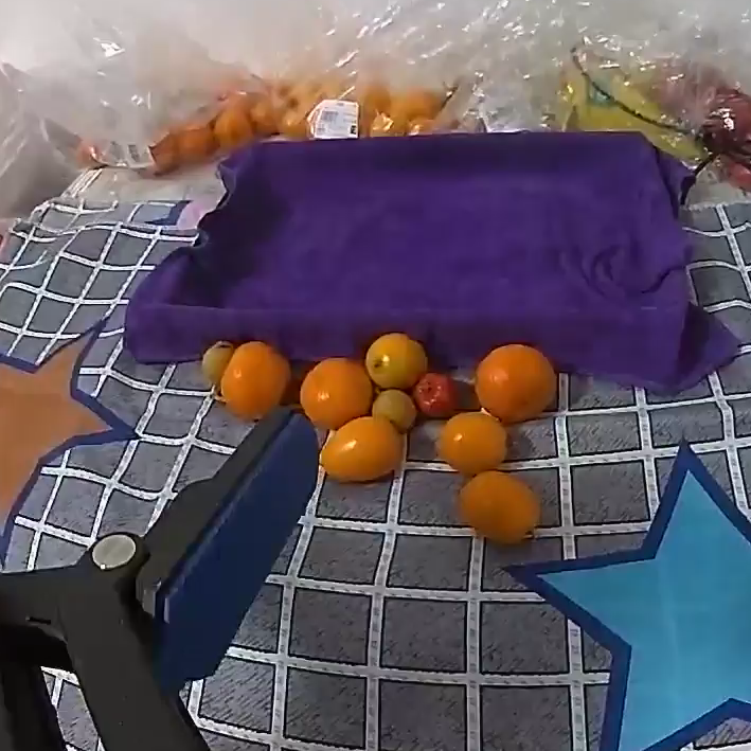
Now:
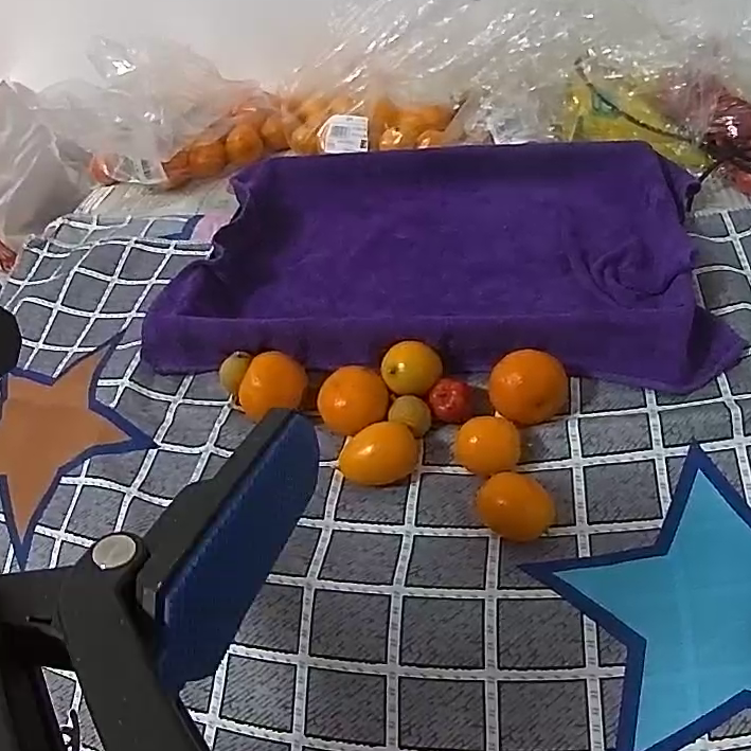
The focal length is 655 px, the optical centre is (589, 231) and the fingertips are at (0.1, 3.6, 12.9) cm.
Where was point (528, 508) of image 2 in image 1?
[512, 508]
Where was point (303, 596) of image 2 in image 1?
[282, 595]
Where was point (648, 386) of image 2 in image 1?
[638, 384]
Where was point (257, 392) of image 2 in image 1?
[239, 384]
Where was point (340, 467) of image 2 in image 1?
[323, 463]
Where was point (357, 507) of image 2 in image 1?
[339, 504]
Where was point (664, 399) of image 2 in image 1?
[654, 398]
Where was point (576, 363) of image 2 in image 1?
[565, 360]
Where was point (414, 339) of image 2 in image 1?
[400, 332]
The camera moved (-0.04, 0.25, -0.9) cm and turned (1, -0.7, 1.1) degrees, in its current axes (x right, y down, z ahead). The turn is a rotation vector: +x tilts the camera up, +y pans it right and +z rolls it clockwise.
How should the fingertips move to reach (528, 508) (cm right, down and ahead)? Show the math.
Same point in image 1: (512, 508)
Lens distortion: large, but it mostly cancels out here
Without the rotation = (512, 508) rotated by (-1, 0.7, -1.1) degrees = (525, 523)
Shift in y = 523 − 508 = 15 px
Pixels from centre = 523 − 231 = 292 px
Depth = (focal length × move down − pixels from centre × move ahead) / shift = (655 × 0.25 − 292 × (-0.9)) / 15 = (163.75 − (-262.8)) / 15 = 426.55 / 15 = 28.4 cm
Right of the camera ≈ -2.9 cm
Down from the camera ≈ 12.9 cm
Offset = (right, down, depth) − fingertips = (-2.9, 12.9, 28.4) − (0.1, 3.6, 12.9) = (-3.0, 9.3, 15.5) cm
Between the fingers? no
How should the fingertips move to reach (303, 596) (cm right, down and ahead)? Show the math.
Same point in image 1: (282, 595)
Lens distortion: too large to triangulate
Depth by eye ≈ 24.6 cm
Right of the camera ≈ -13.2 cm
Down from the camera ≈ 16.8 cm
Offset = (right, down, depth) − fingertips = (-13.2, 16.8, 24.6) − (0.1, 3.6, 12.9) = (-13.3, 13.2, 11.7) cm
Between the fingers? no
